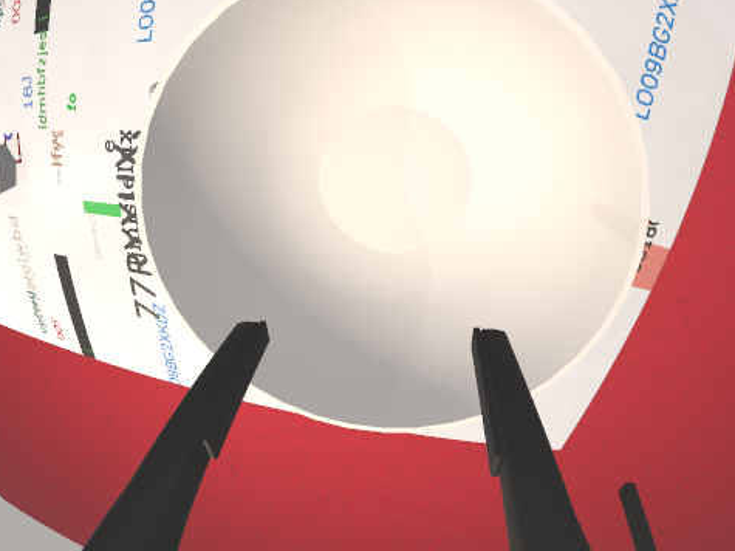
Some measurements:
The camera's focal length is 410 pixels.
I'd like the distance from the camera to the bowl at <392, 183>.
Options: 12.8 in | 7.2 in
7.2 in
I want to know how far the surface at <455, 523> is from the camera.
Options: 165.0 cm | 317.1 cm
165.0 cm
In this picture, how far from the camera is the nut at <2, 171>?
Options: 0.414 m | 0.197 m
0.197 m
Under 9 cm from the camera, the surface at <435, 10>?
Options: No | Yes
No
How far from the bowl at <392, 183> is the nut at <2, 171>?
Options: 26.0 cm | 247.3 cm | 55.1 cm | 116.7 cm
26.0 cm
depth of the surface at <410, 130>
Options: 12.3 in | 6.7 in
6.7 in
